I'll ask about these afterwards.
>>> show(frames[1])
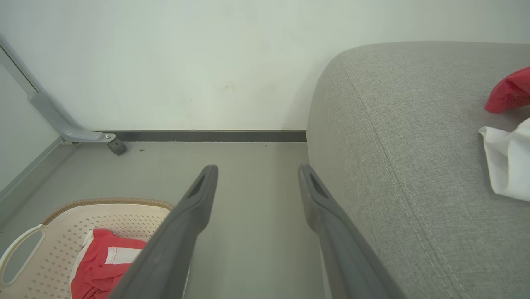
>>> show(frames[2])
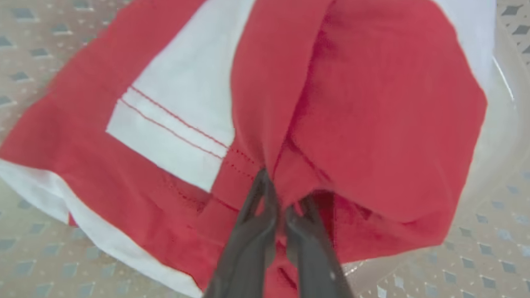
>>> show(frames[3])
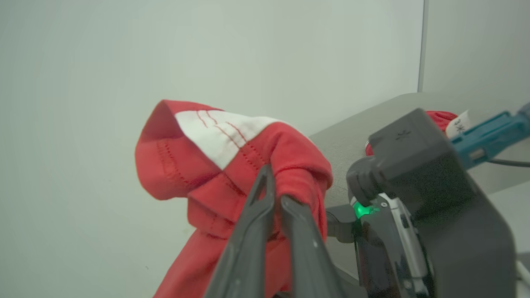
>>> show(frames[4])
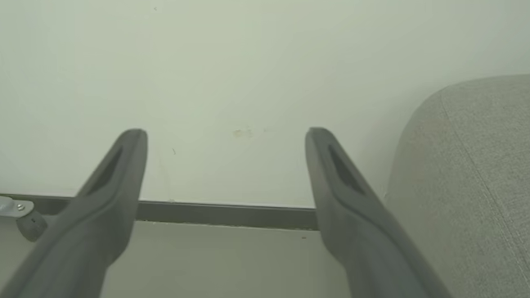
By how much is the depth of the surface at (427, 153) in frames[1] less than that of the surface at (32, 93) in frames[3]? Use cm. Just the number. 21.1
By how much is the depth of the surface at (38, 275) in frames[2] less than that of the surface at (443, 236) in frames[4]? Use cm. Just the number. 21.9
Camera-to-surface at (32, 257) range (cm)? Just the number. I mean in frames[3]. 42.4
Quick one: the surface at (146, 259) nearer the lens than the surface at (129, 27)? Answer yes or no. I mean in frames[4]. No.
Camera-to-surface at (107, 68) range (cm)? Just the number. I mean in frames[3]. 46.4
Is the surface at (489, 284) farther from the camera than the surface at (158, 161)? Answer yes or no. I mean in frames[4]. No.
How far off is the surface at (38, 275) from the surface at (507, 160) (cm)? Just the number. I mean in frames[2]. 26.2
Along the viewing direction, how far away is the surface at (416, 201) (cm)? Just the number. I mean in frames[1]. 16.8
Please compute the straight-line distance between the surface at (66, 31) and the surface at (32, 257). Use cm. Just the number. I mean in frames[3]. 44.7
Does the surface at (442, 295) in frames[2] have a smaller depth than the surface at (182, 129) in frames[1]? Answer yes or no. Yes.
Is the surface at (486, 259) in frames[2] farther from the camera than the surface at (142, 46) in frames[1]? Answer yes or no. No.
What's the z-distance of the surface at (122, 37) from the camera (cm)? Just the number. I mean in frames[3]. 46.8
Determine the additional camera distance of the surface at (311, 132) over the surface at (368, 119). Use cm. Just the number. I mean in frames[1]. 24.8
